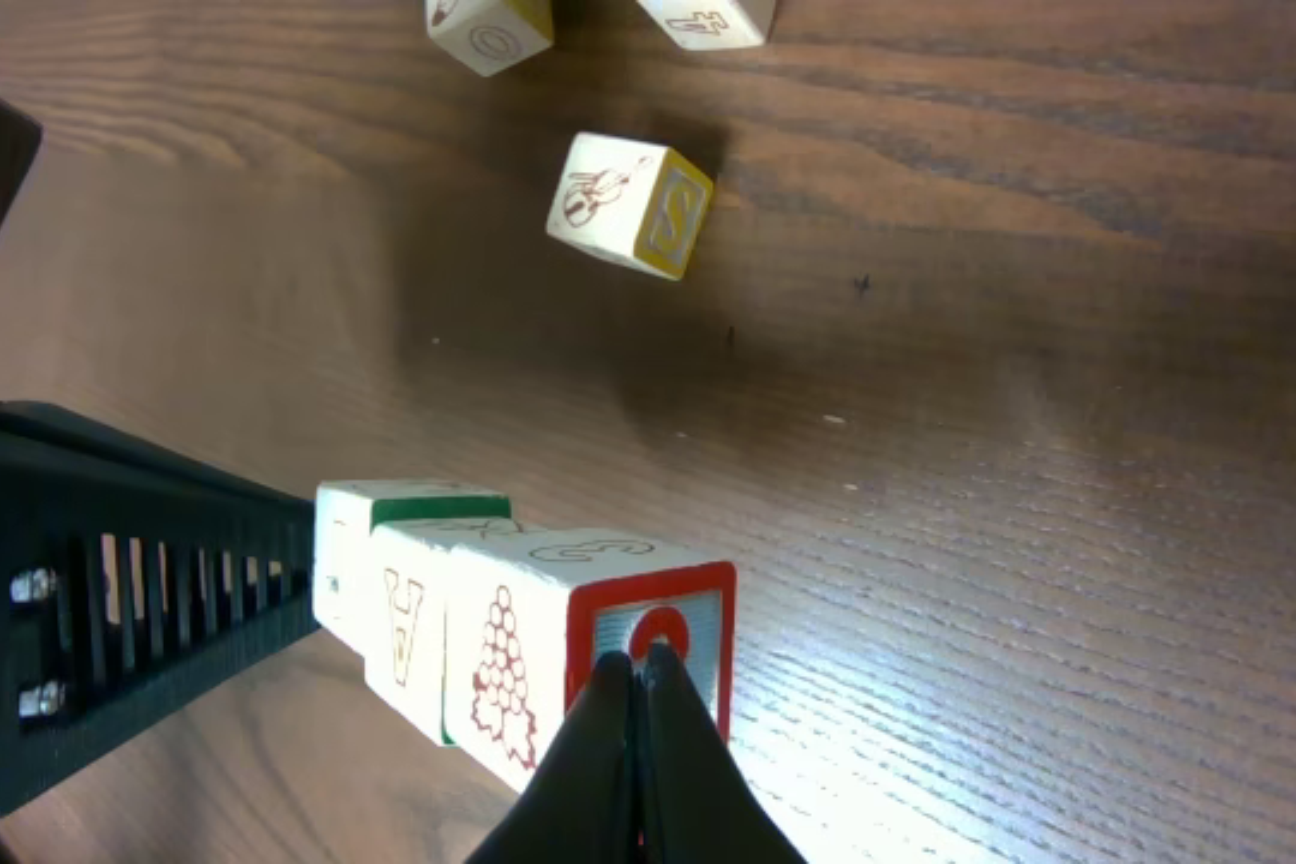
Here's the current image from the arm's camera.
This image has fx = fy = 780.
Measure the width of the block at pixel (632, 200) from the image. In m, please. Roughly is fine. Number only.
0.04

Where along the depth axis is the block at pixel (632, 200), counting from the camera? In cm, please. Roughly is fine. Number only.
20

